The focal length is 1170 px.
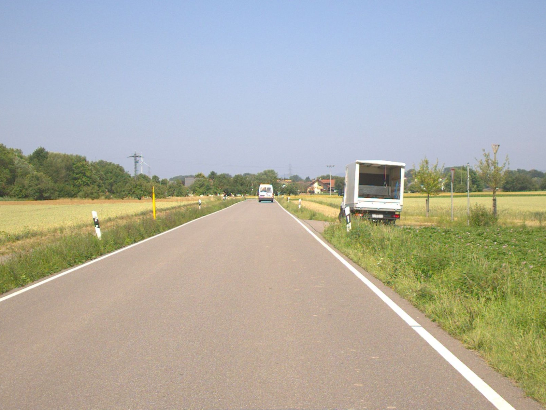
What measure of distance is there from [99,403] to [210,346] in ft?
9.15

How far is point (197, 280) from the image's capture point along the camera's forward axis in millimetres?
18799

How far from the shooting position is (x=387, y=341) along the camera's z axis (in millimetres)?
11424

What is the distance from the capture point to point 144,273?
21.0 meters

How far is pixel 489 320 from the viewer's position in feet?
40.6

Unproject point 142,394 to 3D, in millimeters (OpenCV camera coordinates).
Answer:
(-949, 1362, 8492)

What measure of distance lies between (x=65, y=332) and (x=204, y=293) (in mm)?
4104

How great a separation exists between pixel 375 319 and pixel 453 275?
3649 mm

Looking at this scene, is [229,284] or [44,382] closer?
[44,382]

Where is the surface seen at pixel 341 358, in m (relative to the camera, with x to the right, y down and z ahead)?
(0.61, 1.35, 10.39)

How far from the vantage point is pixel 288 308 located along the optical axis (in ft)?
47.6

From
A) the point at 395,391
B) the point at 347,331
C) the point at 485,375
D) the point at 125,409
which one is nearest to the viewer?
the point at 125,409

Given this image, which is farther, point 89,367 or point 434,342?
point 434,342

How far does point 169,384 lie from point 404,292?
28.2 ft

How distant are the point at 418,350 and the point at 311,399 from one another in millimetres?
2758

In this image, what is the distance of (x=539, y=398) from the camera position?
8.33 meters

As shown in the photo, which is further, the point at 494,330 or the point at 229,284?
the point at 229,284

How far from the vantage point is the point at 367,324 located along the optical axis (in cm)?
1295

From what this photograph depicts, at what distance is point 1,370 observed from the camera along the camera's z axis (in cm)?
999

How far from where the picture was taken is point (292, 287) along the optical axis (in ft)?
57.1

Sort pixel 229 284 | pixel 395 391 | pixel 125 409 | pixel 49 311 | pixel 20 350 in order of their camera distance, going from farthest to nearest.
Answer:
1. pixel 229 284
2. pixel 49 311
3. pixel 20 350
4. pixel 395 391
5. pixel 125 409

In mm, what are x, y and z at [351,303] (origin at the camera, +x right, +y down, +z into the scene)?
(1015, 1272, 15152)

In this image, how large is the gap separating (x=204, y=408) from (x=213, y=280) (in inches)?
422
